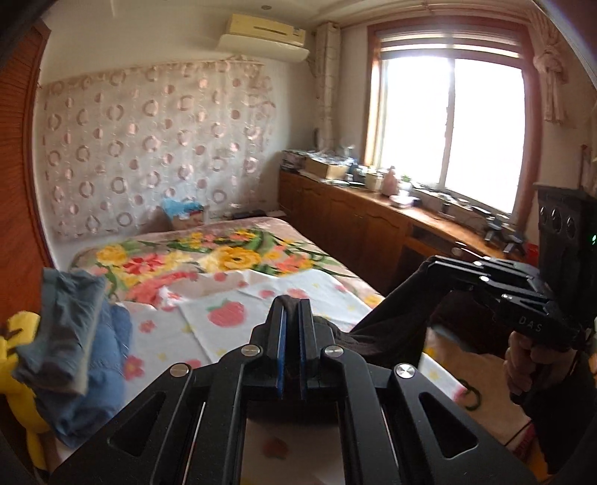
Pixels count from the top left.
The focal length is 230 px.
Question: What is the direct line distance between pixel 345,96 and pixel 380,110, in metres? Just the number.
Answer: 0.39

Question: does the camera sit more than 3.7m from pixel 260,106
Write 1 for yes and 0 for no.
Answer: 0

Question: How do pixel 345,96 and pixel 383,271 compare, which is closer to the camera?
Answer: pixel 383,271

